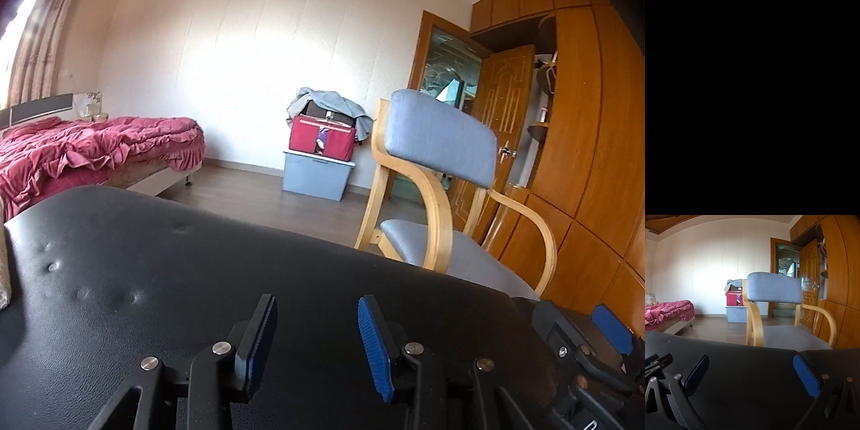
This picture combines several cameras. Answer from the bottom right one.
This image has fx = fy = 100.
At what distance from the camera does the surface at 752,247 appear (metres)? Answer in JSON.
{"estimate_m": 1.957}
depth of the surface at 752,367
I need it in metres. Answer in JSON.
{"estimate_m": 0.244}
What's the camera's distance to the surface at 732,368 (metres)? Answer in JSON.
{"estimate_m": 0.235}
dist the surface at 782,328 to the surface at 754,372 (metres)? Answer in JSON.
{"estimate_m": 0.541}
What's the depth of the surface at 782,328 in this frame (metres)? Answer in JSON.
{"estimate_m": 0.718}
How far back from the lens is the surface at 775,266 (metres)? Answer in JSON.
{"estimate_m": 2.175}
Can you tell how far the surface at 693,253 is from the camera (metres)? Answer in JSON.
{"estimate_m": 1.850}
Find the depth of the surface at 754,372. I need it in metres. Answer in JSON.
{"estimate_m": 0.227}
